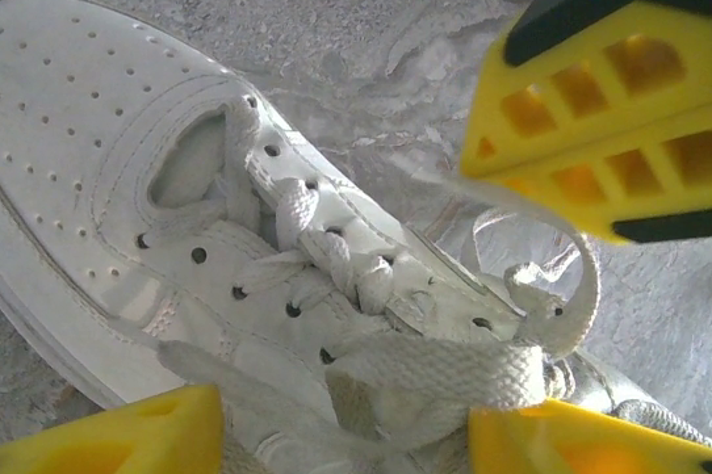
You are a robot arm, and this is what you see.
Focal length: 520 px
The sneaker at (160, 233): left or right of the hand?
left
How much approach distance remains between the fingertips and the sneaker at (160, 233)?
around 3.8 centimeters
